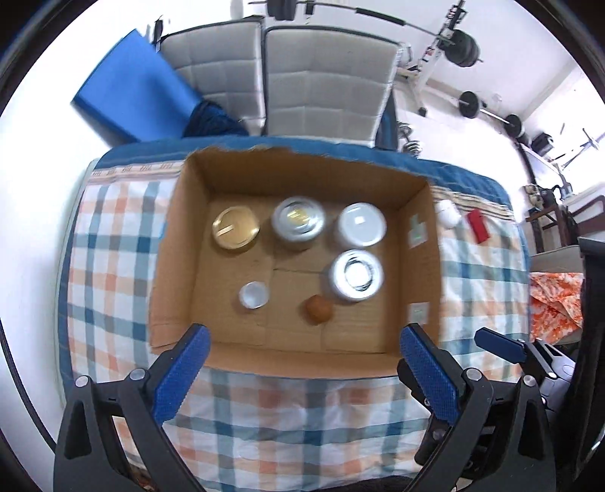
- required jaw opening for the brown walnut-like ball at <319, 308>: 1.6 inches
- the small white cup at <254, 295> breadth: 1.6 inches
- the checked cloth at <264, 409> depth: 11.4 inches
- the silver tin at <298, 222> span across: 2.8 inches
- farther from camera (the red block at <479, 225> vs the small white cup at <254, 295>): the red block
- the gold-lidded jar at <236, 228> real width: 2.7 inches
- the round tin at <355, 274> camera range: 12.3 inches
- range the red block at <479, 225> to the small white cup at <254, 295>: 17.8 inches
